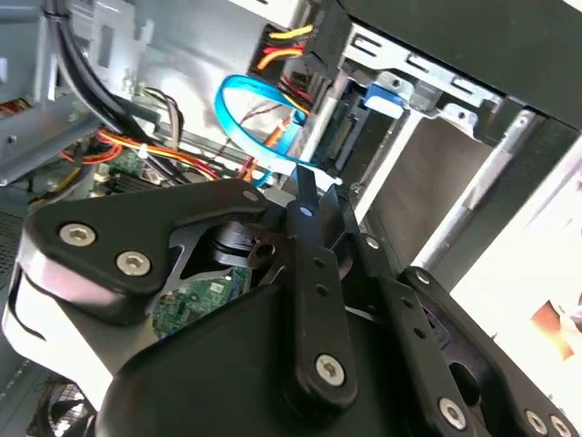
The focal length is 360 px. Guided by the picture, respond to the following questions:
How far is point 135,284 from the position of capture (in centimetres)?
6.6

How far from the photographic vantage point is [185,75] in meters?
0.309

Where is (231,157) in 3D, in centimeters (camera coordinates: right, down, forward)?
(-5.6, -5.6, 34.4)

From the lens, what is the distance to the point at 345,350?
0.227ft

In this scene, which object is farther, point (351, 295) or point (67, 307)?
point (351, 295)

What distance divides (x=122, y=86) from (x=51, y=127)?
55mm

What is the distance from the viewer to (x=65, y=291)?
2.64 inches

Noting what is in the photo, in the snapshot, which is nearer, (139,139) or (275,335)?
(275,335)

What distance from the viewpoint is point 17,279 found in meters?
0.073

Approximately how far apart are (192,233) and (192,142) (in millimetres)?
263

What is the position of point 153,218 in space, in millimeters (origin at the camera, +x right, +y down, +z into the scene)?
(-32, 1, 83)

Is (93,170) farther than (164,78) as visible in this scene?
Yes

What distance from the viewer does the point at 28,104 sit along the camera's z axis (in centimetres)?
27.9

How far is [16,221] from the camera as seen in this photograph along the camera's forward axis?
1.037 ft

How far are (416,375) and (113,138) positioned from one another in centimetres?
22.7

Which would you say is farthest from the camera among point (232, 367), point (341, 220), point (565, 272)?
point (565, 272)

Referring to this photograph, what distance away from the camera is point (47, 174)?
13.29 inches

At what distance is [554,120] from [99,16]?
267mm

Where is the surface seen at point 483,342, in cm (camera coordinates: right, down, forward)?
(5.2, 3.4, 9.6)

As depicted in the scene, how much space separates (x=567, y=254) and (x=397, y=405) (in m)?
0.448

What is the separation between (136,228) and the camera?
3.09 inches

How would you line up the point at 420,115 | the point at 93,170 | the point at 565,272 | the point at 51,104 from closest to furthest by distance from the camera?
the point at 420,115, the point at 51,104, the point at 93,170, the point at 565,272

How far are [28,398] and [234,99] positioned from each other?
34.1 centimetres
